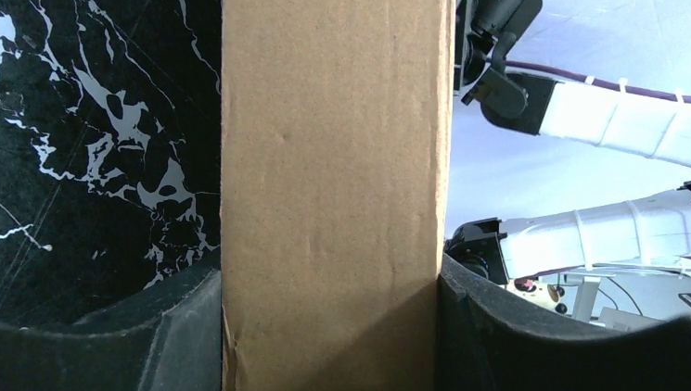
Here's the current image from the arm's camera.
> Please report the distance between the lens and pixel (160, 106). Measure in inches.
around 6.9in
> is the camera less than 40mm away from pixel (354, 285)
no
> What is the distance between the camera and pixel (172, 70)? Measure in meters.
around 0.182m
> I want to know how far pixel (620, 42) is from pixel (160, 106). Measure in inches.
around 24.8in
